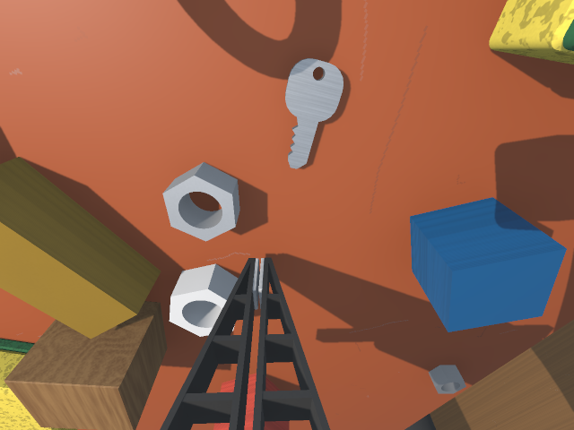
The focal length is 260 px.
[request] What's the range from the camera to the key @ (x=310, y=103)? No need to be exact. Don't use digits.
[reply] four inches
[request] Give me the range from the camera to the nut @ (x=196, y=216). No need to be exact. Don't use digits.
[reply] four inches
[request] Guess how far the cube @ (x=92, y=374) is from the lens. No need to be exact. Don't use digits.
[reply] four inches
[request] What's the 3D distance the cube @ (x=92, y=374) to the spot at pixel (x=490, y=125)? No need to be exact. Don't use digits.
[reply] eight inches
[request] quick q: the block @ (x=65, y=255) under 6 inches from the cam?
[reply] yes
